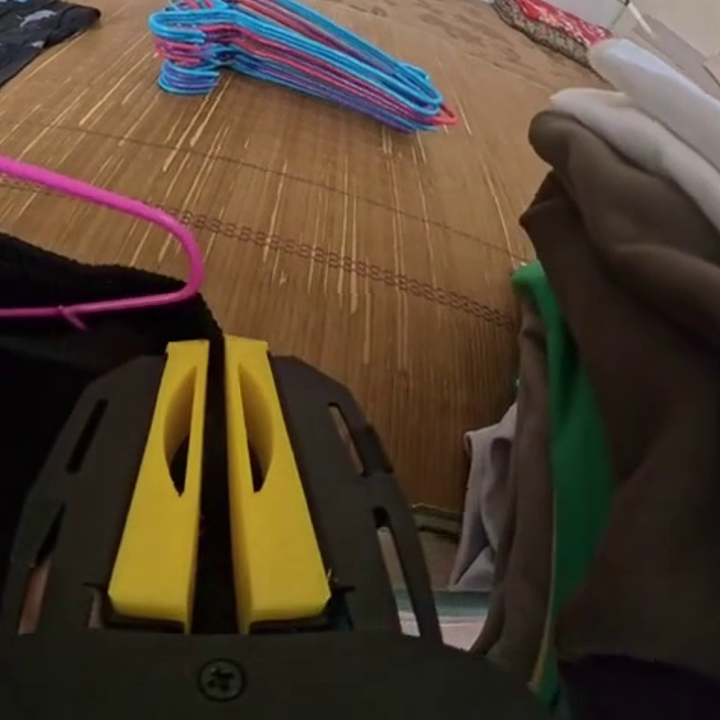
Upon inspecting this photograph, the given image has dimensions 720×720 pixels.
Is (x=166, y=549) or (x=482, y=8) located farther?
(x=482, y=8)

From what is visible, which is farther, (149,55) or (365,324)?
(149,55)

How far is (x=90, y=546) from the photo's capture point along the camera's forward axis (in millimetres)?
55

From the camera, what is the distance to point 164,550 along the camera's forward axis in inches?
2.36

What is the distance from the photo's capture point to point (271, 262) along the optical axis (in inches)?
11.87

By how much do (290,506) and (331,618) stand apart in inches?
0.84

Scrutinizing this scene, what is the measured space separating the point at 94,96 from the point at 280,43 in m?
0.21

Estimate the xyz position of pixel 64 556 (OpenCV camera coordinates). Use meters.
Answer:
(-0.045, 0.033, 0.052)

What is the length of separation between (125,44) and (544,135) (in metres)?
0.55

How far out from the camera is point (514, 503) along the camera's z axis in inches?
8.63

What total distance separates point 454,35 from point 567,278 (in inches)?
41.41

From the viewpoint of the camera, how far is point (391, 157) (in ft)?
1.46

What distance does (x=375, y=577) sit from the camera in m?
0.07

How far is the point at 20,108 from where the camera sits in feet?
0.96

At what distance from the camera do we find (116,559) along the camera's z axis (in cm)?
5.6

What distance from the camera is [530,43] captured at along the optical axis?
1.19 metres

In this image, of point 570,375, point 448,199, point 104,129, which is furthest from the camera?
point 448,199

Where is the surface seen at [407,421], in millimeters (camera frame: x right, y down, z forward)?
(32, 40, 285)

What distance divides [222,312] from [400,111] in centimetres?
32.0

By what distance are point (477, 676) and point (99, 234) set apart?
31.8 centimetres

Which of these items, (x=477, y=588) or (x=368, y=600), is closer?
(x=368, y=600)

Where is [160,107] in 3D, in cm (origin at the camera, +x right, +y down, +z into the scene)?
(-19.0, -26.6, 35.8)

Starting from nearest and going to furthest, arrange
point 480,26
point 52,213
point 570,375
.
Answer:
1. point 570,375
2. point 52,213
3. point 480,26
